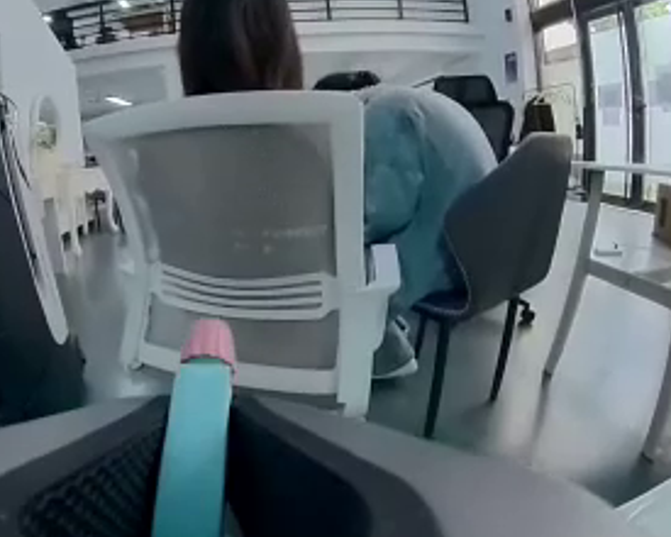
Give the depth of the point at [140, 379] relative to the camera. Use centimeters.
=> 64.2 centimeters
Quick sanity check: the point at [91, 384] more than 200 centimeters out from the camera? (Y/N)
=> N
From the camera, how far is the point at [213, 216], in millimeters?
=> 539 millimeters
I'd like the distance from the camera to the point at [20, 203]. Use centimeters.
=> 68.2 centimeters
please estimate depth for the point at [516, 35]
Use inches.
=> 171.7 inches
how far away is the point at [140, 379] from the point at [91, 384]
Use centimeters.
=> 67.6 centimeters
